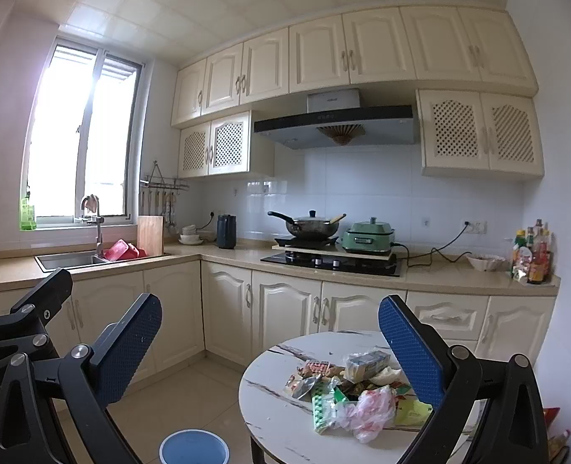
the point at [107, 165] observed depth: 1.51 meters
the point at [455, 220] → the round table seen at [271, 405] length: 1.45 meters
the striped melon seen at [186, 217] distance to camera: can't see any striped melon
